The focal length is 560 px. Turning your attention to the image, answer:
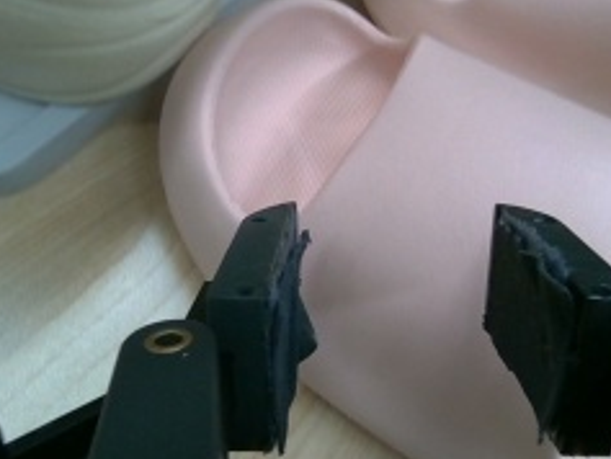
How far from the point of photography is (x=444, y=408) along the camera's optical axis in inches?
5.52

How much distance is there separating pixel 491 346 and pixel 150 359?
81mm

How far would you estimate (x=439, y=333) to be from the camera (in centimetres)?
13.4

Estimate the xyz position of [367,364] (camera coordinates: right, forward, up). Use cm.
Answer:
(1.6, 14.6, -3.6)

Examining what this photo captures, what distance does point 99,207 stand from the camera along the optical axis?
0.177 metres

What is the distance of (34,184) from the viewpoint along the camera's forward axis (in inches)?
6.89

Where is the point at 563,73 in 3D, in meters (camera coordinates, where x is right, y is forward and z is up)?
(0.100, 0.213, 0.061)

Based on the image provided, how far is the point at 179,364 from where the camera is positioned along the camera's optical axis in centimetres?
6.7

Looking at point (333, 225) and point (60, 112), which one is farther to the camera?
point (60, 112)

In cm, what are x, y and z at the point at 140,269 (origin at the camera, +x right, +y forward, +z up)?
(-5.0, 17.2, -1.2)

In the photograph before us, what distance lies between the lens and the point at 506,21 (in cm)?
20.3

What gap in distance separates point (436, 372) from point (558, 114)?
0.248 ft

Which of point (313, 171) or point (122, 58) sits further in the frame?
point (313, 171)

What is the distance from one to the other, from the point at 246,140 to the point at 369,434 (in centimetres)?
9.7

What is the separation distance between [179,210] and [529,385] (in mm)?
109

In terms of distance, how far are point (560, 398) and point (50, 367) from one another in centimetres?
13.3

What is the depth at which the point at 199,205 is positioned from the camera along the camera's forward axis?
155mm

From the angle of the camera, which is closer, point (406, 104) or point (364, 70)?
point (406, 104)

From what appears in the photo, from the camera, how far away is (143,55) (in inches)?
6.43

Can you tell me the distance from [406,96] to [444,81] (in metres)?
0.012

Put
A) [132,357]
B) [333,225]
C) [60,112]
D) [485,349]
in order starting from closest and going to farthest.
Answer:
1. [132,357]
2. [485,349]
3. [333,225]
4. [60,112]

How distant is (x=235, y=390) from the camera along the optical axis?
0.246 ft

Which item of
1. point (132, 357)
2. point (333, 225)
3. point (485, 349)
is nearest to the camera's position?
point (132, 357)
